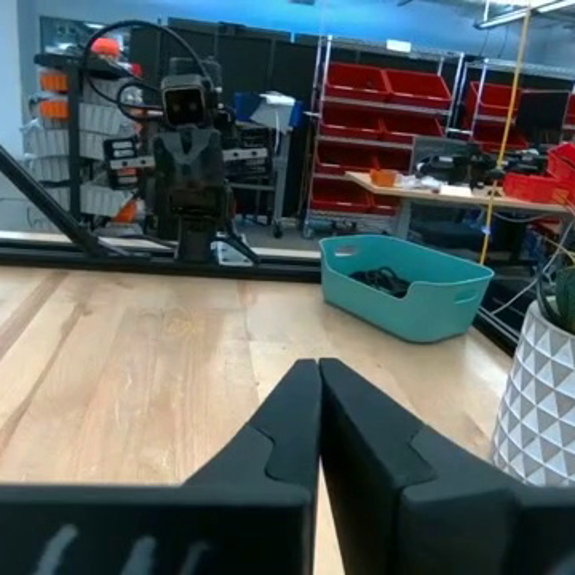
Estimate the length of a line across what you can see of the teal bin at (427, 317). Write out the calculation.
True span ≈ 20.3 cm
Edge pixels: (323, 263), (475, 312)
Span in pixels = sqrt((475 - 323)^2 + (312 - 263)^2) = 160 px
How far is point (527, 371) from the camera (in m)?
0.341
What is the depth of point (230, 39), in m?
3.984
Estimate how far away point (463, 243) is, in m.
3.364
